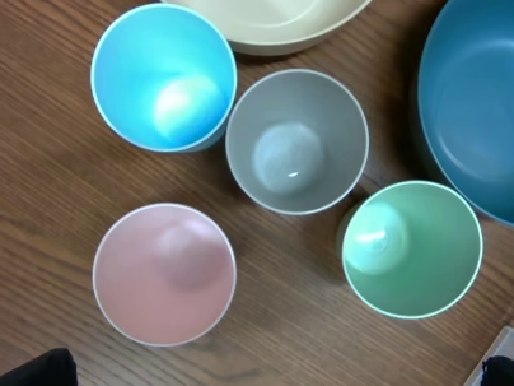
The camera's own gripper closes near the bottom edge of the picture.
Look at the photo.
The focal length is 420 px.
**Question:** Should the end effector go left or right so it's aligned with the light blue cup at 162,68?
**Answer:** Left

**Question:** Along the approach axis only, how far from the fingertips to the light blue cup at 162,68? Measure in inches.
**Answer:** 8.8 inches

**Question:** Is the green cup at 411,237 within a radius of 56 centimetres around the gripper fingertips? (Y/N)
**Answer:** Y

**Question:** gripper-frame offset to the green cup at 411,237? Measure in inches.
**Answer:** Right: 3.7 inches, down: 2.7 inches and forward: 7.8 inches

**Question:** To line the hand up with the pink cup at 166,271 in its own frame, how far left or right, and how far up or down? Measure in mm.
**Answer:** Left: 83 millimetres and down: 87 millimetres

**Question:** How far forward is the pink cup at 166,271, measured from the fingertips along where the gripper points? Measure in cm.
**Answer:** 17.8 centimetres

